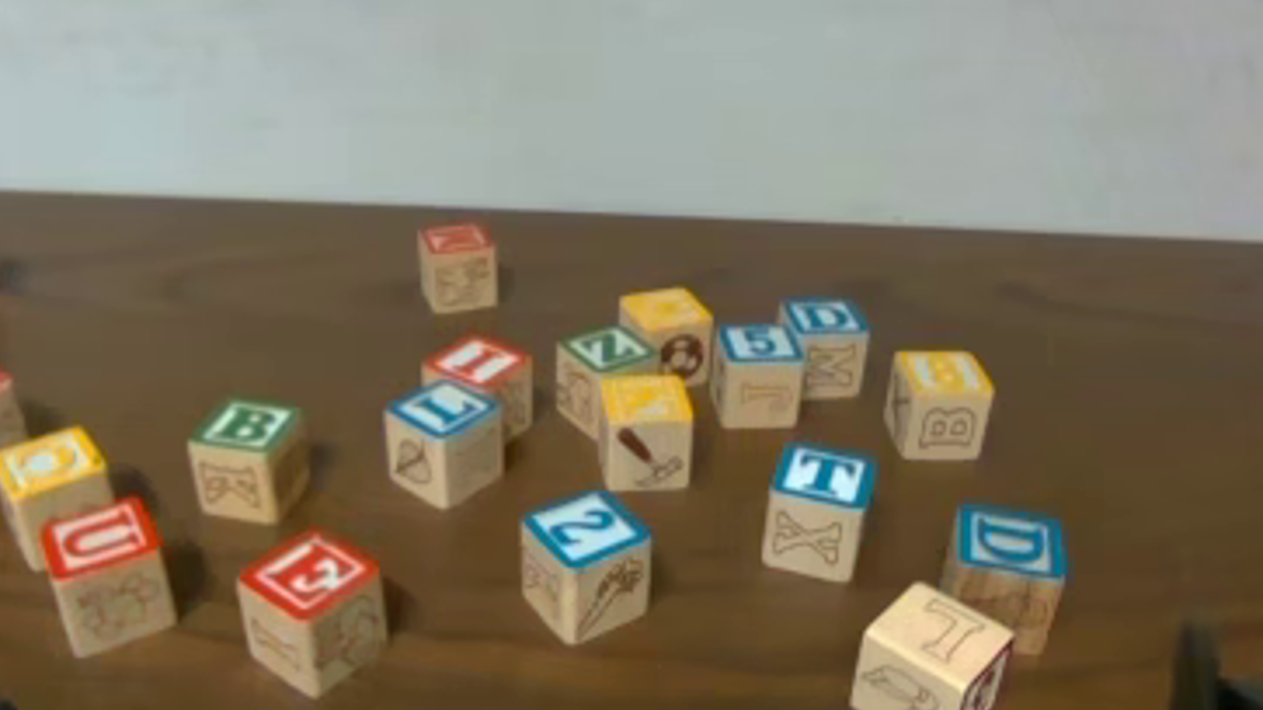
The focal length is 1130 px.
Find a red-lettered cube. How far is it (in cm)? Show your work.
Pixel: (311, 589)
Edge pixels: (252, 652), (376, 569)
Span in the image = sqrt((376 - 252)^2 + (652 - 569)^2) = 149 px
Actual span ≈ 4.4 cm
Distance from the camera = focal length * actual span / span in the image = 1130 * 4.4 / 149 = 33.4 cm
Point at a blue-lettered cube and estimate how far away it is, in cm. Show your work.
Pixel: (582, 555)
Edge pixels: (586, 495), (586, 638)
Span in the image = 638 - 495 = 143 px
Actual span ≈ 4.3 cm
Distance from the camera = focal length * actual span / span in the image = 1130 * 4.3 / 143 = 34.0 cm
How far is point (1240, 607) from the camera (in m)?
0.361
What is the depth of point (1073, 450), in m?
0.435
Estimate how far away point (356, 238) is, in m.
0.587
